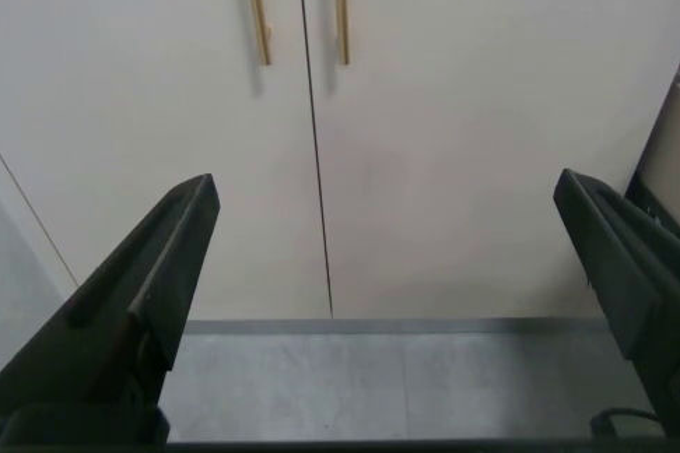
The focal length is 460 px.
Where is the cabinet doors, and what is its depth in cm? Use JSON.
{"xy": [470, 160], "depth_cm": 57.6}
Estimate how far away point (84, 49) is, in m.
0.475
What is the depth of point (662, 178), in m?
0.567
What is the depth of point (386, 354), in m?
0.849
